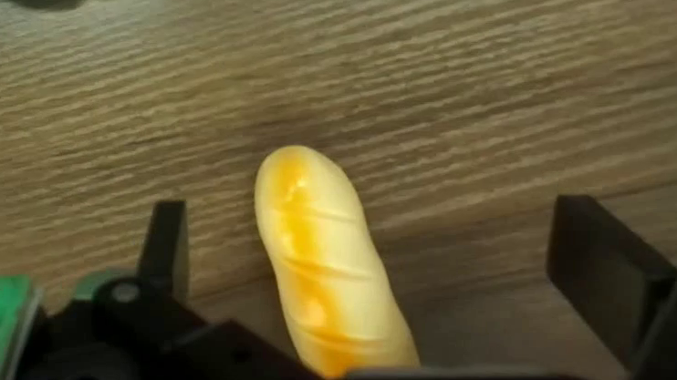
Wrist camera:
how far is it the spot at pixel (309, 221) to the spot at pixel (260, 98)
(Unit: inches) 1.7
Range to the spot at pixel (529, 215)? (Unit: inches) 8.7
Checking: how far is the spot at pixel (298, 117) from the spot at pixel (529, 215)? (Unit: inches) 3.1
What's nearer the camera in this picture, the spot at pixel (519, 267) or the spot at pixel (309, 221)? spot at pixel (309, 221)
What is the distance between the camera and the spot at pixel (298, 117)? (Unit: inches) 8.2
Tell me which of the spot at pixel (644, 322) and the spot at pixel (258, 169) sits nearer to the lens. spot at pixel (644, 322)
